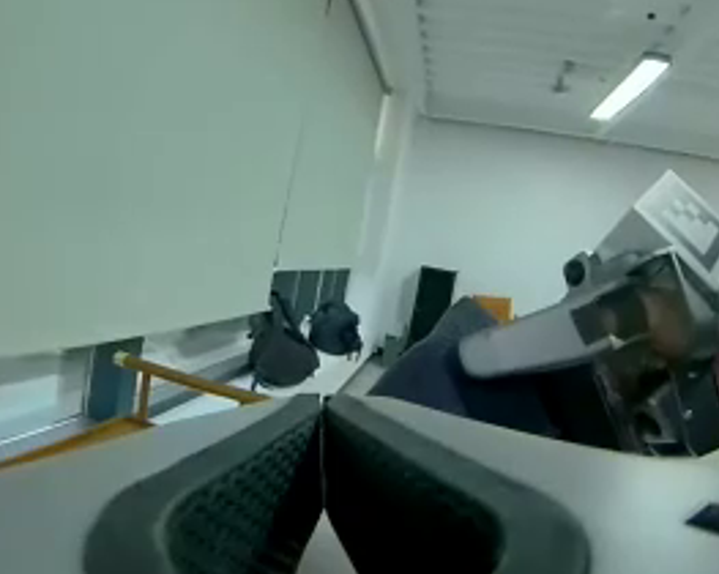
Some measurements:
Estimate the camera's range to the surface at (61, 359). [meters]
1.17 m
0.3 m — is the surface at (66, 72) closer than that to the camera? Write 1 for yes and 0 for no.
0
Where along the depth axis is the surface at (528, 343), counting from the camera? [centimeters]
22 cm
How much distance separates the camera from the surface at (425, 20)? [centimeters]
315 cm
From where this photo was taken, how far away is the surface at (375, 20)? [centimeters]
274 cm
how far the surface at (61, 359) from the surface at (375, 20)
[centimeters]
301 cm
